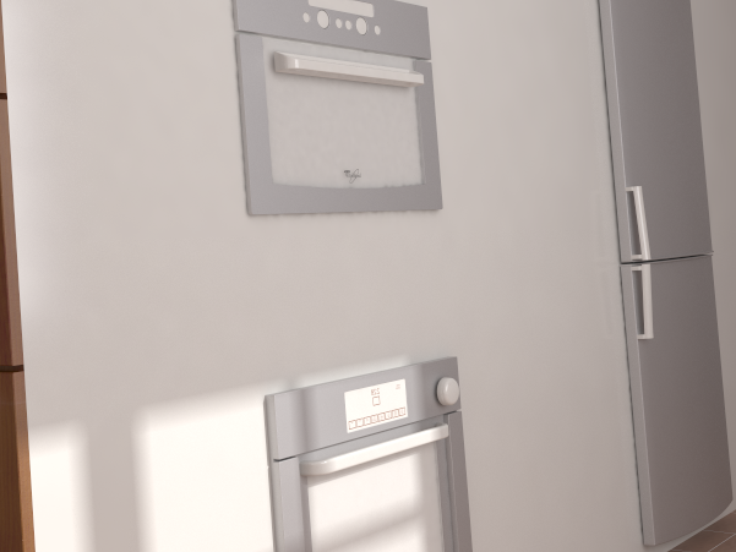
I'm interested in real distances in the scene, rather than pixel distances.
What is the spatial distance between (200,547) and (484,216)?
3.64 feet

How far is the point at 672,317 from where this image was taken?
3247mm

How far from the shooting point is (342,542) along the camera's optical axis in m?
2.11

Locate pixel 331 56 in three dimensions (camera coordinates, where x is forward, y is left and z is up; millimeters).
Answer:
(2144, 73, 437)

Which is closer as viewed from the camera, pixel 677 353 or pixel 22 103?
pixel 22 103

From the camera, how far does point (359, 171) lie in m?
2.20

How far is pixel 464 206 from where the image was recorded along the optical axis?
2518mm

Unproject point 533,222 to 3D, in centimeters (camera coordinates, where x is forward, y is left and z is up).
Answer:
(276, -41, 14)

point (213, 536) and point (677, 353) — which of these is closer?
point (213, 536)

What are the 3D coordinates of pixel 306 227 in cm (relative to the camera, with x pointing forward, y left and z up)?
(208, 12, 9)

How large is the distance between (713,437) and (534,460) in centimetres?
97

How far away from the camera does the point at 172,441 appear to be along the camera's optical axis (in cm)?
179

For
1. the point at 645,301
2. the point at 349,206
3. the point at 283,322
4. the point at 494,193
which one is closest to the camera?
the point at 283,322

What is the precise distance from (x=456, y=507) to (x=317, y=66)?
1.00 m

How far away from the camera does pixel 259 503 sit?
1.94 metres

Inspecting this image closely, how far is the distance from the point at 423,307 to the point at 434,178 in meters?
0.29

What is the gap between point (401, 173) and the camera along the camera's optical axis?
231 cm

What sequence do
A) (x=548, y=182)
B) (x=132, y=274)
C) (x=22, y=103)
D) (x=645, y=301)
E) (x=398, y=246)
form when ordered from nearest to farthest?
(x=22, y=103) < (x=132, y=274) < (x=398, y=246) < (x=548, y=182) < (x=645, y=301)

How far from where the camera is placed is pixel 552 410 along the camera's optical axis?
2.79 metres

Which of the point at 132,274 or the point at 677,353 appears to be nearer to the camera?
the point at 132,274

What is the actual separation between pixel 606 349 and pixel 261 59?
149 centimetres

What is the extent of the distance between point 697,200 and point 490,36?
1.13 meters

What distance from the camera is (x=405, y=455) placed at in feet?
7.47
